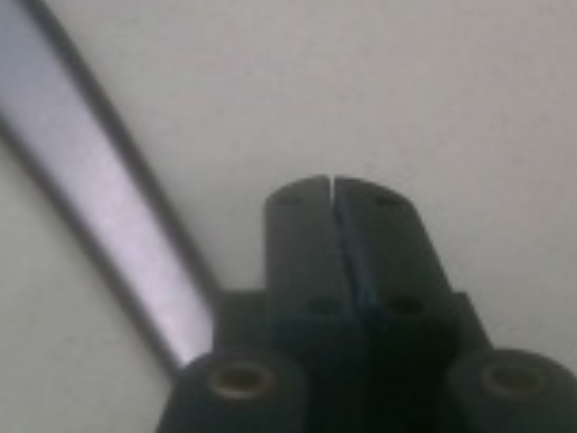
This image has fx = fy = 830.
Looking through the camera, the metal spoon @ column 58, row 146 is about 11 cm away.
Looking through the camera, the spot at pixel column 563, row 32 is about 13 cm away.
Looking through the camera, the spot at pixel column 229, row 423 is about 7 cm away.
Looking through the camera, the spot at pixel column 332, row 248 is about 9 cm away.
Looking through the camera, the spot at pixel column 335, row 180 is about 11 cm away.
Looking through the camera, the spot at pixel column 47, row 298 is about 11 cm away.
